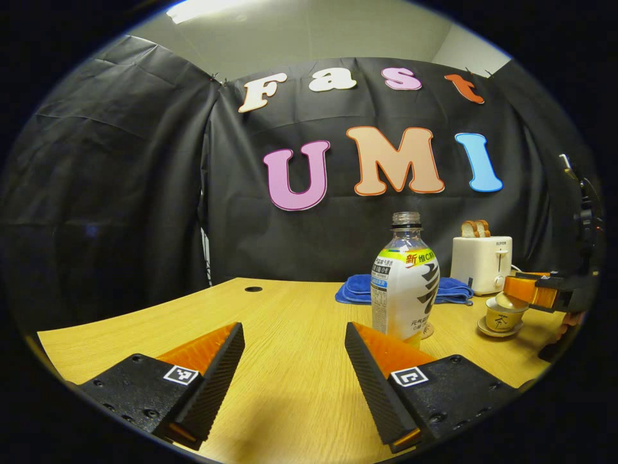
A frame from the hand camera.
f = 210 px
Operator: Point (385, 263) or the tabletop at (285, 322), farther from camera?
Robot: the tabletop at (285, 322)
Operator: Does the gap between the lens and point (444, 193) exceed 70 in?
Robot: no
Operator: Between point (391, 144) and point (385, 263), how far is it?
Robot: 76.3 cm
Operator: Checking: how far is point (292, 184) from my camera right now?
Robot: 89.6 cm
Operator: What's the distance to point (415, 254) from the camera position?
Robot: 16.2 cm
